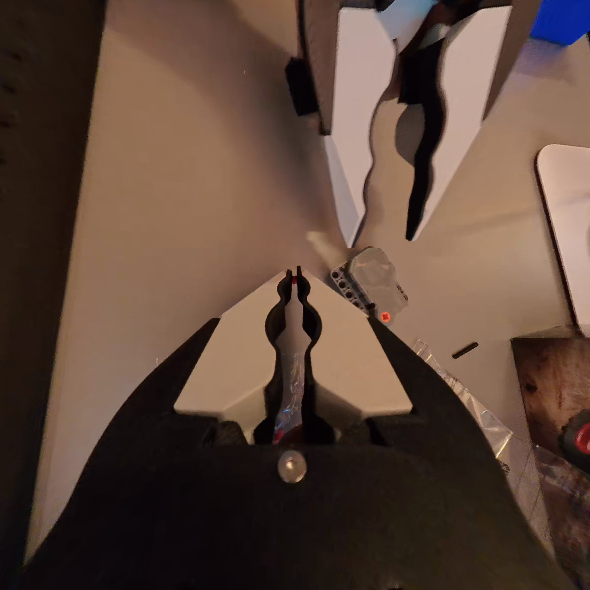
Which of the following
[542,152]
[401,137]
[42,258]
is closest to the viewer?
[42,258]

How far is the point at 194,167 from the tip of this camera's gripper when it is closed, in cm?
10.5

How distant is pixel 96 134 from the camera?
163 mm

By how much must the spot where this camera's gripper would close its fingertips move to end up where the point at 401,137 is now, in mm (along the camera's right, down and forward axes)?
(70, -90, 12)

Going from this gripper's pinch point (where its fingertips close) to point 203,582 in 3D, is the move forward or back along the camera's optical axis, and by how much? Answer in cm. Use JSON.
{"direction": "back", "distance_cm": 11.6}

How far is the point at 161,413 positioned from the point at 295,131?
0.684ft

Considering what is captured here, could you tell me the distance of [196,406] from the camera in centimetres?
6.4

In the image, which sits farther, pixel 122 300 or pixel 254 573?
pixel 122 300

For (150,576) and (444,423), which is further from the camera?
(444,423)

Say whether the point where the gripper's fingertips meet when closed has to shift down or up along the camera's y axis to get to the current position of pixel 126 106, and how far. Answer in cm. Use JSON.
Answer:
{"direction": "up", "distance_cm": 11.4}

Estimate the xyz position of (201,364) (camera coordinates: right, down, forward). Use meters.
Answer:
(-0.029, 0.021, 0.075)

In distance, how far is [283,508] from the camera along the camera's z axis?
4.4 centimetres

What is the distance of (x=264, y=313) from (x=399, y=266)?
0.137 m

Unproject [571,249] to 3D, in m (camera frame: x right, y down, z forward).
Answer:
(0.255, -0.042, 0.229)

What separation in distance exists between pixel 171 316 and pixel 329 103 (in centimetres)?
14.2

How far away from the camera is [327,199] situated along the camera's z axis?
0.624 ft

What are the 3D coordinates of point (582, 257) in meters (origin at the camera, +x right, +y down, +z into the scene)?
(0.266, -0.035, 0.230)

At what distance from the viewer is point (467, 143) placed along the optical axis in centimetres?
12.7

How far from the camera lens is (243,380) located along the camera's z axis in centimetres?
7.1

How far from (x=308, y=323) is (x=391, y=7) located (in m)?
0.143

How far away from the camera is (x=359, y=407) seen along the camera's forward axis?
2.52 inches

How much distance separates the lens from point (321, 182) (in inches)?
7.56

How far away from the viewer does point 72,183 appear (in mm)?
150

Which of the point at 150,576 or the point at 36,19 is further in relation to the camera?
the point at 36,19

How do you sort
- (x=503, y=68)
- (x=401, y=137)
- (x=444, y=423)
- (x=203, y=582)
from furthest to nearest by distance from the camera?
(x=401, y=137) → (x=503, y=68) → (x=444, y=423) → (x=203, y=582)

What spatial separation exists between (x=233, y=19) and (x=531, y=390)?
14.67 inches

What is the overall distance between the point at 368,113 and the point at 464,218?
0.502ft
